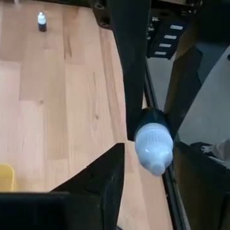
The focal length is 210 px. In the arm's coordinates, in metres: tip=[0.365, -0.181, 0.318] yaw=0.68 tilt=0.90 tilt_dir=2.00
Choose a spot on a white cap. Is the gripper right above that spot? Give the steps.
White cap: at (152, 143)
Spot straight below the gripper: (150, 153)
Error right in the picture ≈ -0.006 m
Error up in the picture ≈ -0.003 m
Picture right, in the arm's axes = (cos(yaw), sin(yaw)) = (cos(0.68), sin(0.68)) = (0.778, 0.629)
Picture up, in the arm's axes = (-sin(yaw), cos(yaw)) = (-0.629, 0.778)
Move = error right · picture right + error up · picture up = -0.006 · (0.778, 0.629) + (-0.003) · (-0.629, 0.778) = (-0.003, -0.006) m
Goal = tip + move = (0.365, -0.181) + (-0.003, -0.006) = (0.362, -0.187) m
Length of the move = √((-0.003)² + (-0.006)²) = 0.007 m
Lined up (within 0.02 m)? 0.007 < 0.02, so yes
